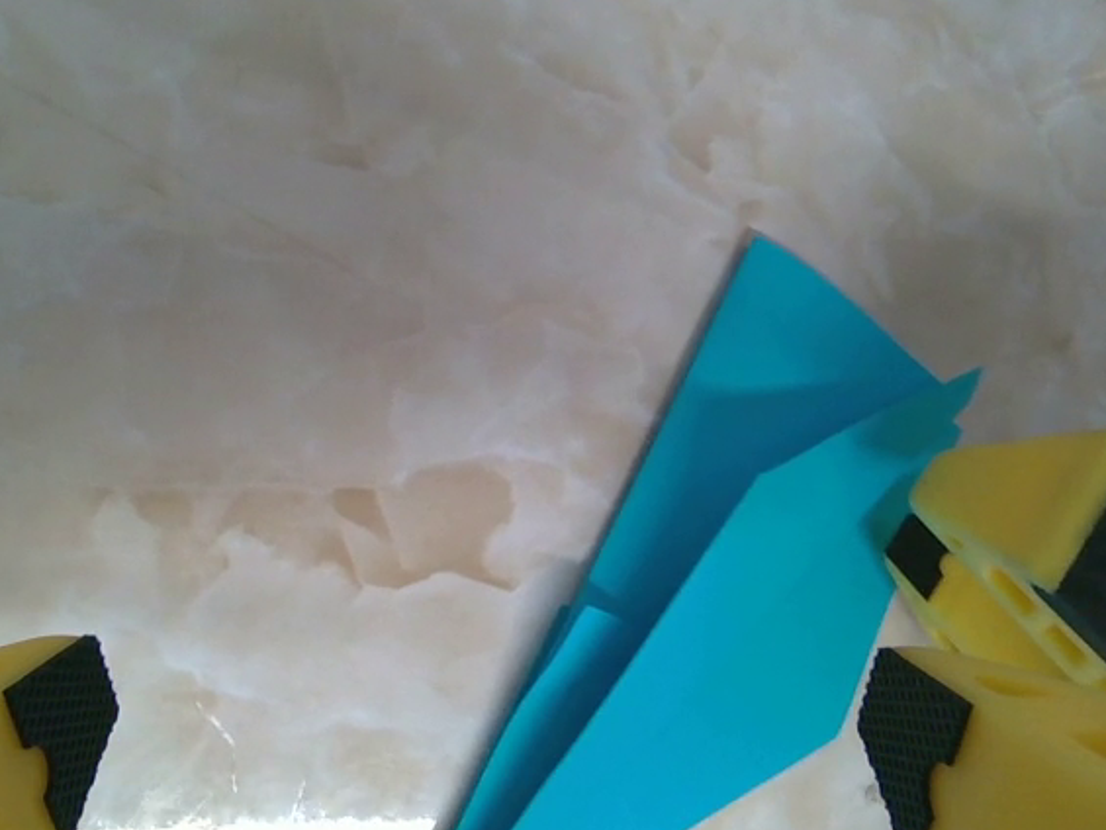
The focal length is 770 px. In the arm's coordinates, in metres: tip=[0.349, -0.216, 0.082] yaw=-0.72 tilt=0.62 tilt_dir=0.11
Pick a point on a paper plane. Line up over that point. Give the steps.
Paper plane: at (729, 609)
Spot straight below the gripper: (339, 566)
Error right in the image ≈ 0.097 m
Error up in the image ≈ -0.018 m
Image right, in the arm's axes = (cos(yaw), sin(yaw)) = (cos(-0.72), sin(-0.72)) = (0.752, -0.659)
Image up, in the arm's axes = (-sin(yaw), cos(yaw)) = (0.659, 0.752)
Move = error right × image right + error up × image up = 0.097 × (0.752, -0.659) + (-0.018) × (0.659, 0.752) = (0.061, -0.077) m
Target = tip + move = (0.349, -0.216) + (0.061, -0.077) = (0.410, -0.293) m
Distance to move = √(0.061² + (-0.077)²) = 0.098 m
Lined up to begin with (within 0.02 m)? 0.098 ≥ 0.02, so no
